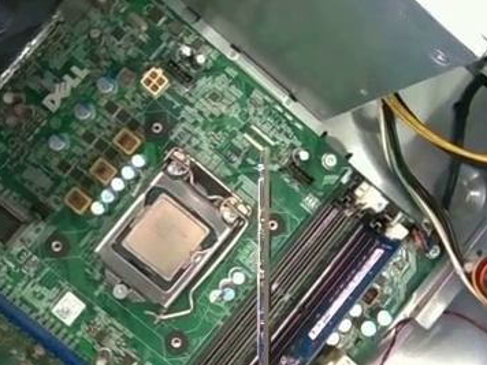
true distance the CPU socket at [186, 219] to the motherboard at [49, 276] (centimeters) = 7
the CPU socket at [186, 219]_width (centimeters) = 7
